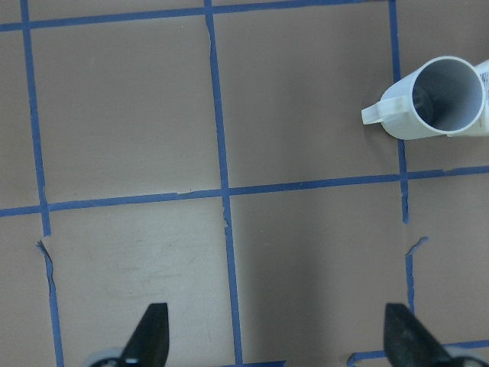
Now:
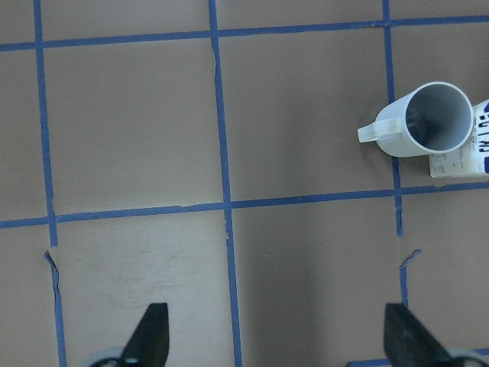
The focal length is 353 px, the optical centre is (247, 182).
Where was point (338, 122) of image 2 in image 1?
[341, 104]
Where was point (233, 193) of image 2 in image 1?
[231, 179]
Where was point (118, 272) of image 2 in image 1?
[114, 262]
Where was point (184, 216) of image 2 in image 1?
[181, 204]
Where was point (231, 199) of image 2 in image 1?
[230, 186]
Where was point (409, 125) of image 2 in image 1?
[416, 104]
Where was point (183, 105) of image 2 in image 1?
[178, 87]
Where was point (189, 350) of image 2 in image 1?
[188, 341]
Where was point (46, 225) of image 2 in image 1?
[39, 214]
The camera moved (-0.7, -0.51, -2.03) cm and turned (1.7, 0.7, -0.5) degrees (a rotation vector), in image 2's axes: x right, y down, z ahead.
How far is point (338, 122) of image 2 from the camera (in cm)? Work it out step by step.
Same point in image 1: (341, 104)
Lens distortion: small
Corrected for the turn = (341, 104) rotated by (-1.7, -0.7, 0.5) degrees = (336, 116)
Parallax in y = 116 − 122 = -6 px, too small to triangulate
Depth by eye ≈ 49.5 cm
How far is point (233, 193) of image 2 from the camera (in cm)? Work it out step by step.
Same point in image 1: (231, 179)
Lens distortion: small
Corrected for the turn = (231, 179) rotated by (-1.7, -0.7, 0.5) degrees = (227, 189)
Parallax in x = 227 − 233 = -6 px, too small to triangulate
Depth by eye ≈ 49.1 cm
